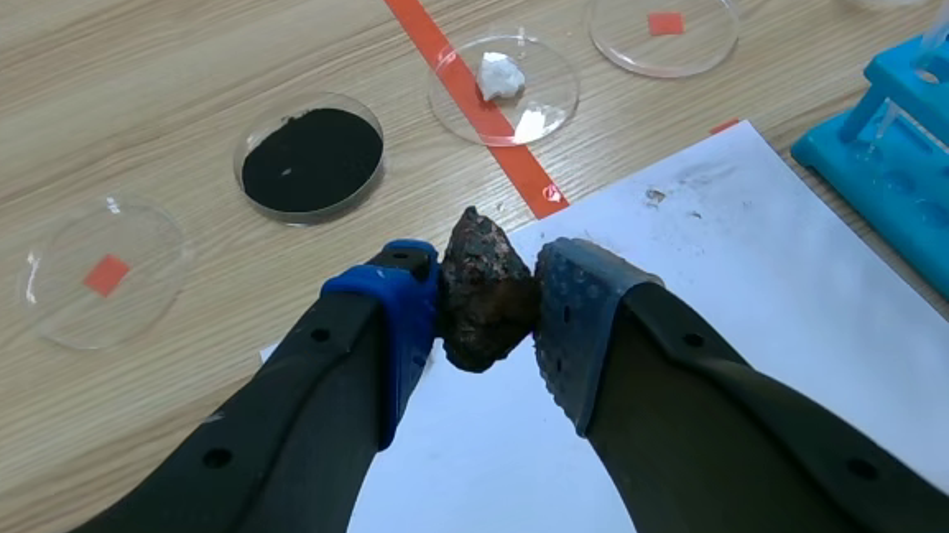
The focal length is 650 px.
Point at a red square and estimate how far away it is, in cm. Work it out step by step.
Position in the image: (106, 275)
Endpoints: (95, 290), (118, 258)
Size in the image = sqrt((118 - 95)^2 + (290 - 258)^2) = 39 px
Real size ≈ 2.1 cm
Depth = focal length * real size / size in the image = 650 * 2.1 / 39 = 35.0 cm
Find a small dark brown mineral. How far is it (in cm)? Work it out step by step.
Position in the image: (486, 287)
Endpoints: (439, 290), (538, 290)
Size in the image = 538 - 439 = 99 px
Real size ≈ 2.1 cm
Depth = focal length * real size / size in the image = 650 * 2.1 / 99 = 13.8 cm
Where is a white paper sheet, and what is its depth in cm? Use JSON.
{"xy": [494, 530], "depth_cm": 27.5}
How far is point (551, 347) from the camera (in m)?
0.14
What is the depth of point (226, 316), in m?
0.34
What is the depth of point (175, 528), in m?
0.07
